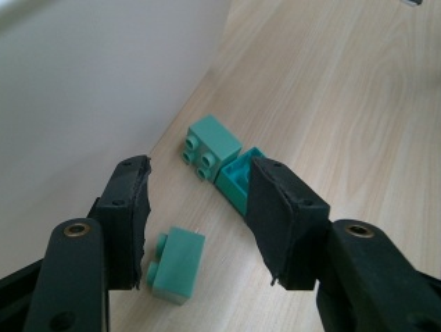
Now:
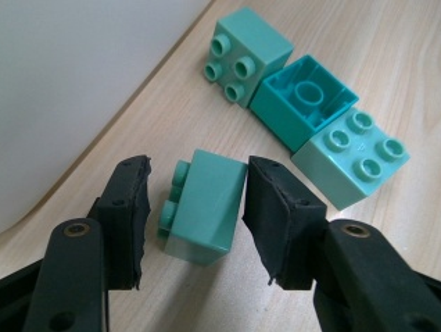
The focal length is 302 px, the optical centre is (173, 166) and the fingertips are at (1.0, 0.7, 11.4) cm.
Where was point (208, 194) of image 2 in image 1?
[179, 258]
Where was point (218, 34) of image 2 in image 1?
[189, 135]
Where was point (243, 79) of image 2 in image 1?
[207, 168]
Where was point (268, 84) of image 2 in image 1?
[224, 171]
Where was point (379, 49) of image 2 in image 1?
[317, 130]
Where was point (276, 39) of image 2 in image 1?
[230, 139]
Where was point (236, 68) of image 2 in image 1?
[202, 159]
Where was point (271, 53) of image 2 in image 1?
[225, 151]
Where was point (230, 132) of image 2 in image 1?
[201, 203]
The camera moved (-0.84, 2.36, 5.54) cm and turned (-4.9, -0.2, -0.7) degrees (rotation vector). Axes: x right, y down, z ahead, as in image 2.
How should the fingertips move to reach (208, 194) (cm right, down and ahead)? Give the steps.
Match in image 1: (179, 258)
Lens distortion: small
Corrected for the turn = (179, 258) rotated by (4.9, 0.2, 0.7) degrees = (179, 231)
Shift in y = 231 − 194 = 37 px
Pixels from centre = 231 − 166 = 65 px
Depth = (focal length × move down − pixels from centre × move ahead) ÷ shift = (302 × 2.36 − 65 × 5.54) ÷ 37 = (712.72 − 360.1) ÷ 37 = 352.62 ÷ 37 = 9.5 cm
Right of the camera = (x − centre x) × depth ÷ focal length = (208 − 173) × 9.5 ÷ 302 = 1.1 cm
Down from the camera = (y − centre y) × depth ÷ focal length = (194 − 166) × 9.5 ÷ 302 = 0.9 cm
From the fingertips = (right, down, depth) − fingertips = (1.1, 0.9, 9.5) − (1.0, 0.7, 11.4) = (0.1, 0.2, -1.9) cm
Would closing now pinch that exact spot? yes
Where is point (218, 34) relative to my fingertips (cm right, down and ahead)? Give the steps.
Match in image 1: (189, 135)
Lens distortion: small
Corrected for the turn = (189, 135) rotated by (4.9, 0.2, 0.7) degrees = (191, 109)
Shift in y = 109 − 34 = 75 px
Pixels from centre = 109 − 166 = -57 px
Depth = (focal length × move down − pixels from centre × move ahead) ÷ shift = (302 × 2.36 − (-57) × 5.54) ÷ 75 = (712.72 − (-315.78)) ÷ 75 = 1028.5 ÷ 75 = 13.7 cm
Right of the camera = (x − centre x) × depth ÷ focal length = (218 − 173) × 13.7 ÷ 302 = 2.0 cm
Down from the camera = (y − centre y) × depth ÷ focal length = (34 − 166) × 13.7 ÷ 302 = -6.0 cm
From the fingertips = (right, down, depth) − fingertips = (2.0, -6.0, 13.7) − (1.0, 0.7, 11.4) = (1.0, -6.7, 2.3) cm
Would closing now pinch that exact spot? no
